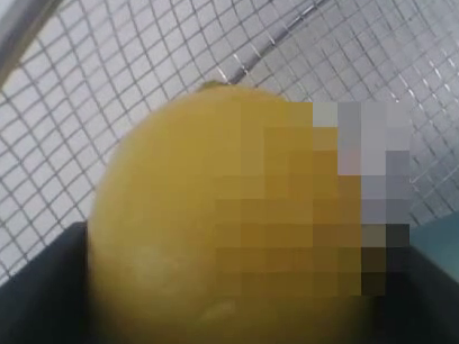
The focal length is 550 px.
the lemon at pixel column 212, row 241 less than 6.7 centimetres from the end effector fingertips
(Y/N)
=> Y
